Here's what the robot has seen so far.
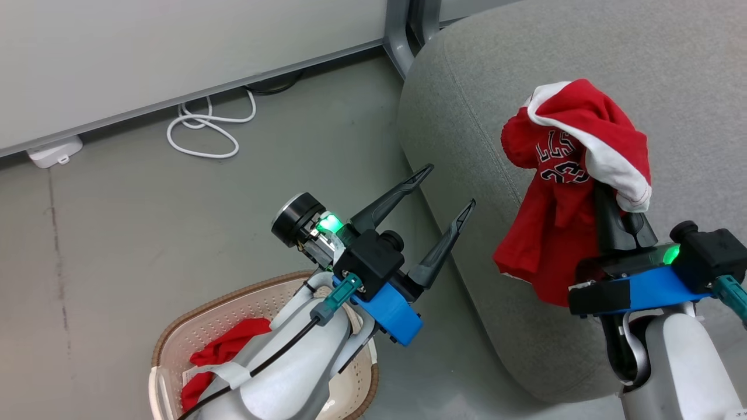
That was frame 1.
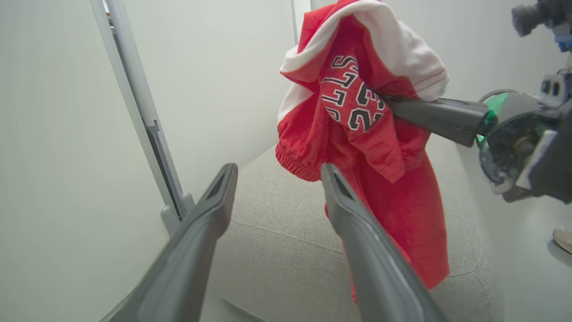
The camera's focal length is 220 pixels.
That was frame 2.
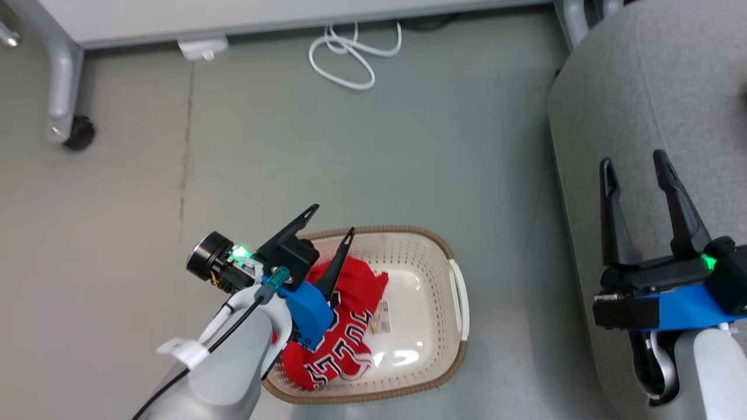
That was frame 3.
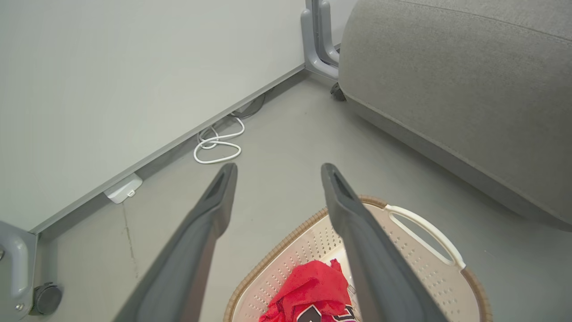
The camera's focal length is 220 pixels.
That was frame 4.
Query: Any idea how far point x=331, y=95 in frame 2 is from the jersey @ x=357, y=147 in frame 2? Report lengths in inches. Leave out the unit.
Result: 2
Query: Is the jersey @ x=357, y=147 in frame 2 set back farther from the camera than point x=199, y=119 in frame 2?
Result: no
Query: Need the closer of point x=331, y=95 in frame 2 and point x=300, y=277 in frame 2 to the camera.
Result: point x=331, y=95 in frame 2
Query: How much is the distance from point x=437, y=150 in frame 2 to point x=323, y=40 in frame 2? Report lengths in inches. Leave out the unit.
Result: 20
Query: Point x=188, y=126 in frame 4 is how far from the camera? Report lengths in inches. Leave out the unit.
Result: 25
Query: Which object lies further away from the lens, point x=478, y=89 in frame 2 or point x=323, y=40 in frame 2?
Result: point x=478, y=89 in frame 2
